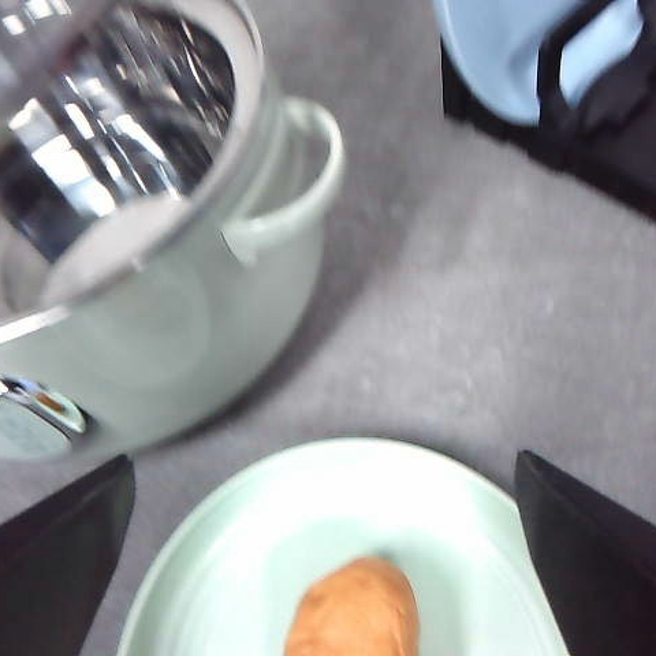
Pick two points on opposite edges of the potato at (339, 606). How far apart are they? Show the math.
Real size ≈ 4.5 cm
Opposite edges: (298, 606), (416, 606)
Size in the image = 416 − 298 = 118 px
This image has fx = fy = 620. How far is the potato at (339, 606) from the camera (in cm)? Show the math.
Depth = focal length × real size ÷ size in the image = 620 × 4.5 ÷ 118 = 23.6 cm
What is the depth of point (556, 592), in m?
0.108
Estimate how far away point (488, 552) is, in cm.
27.4
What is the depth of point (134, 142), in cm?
38.1
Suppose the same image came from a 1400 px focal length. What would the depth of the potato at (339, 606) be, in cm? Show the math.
Depth = focal length × real size ÷ size in the image = 1400 × 4.5 ÷ 118 = 53.4 cm
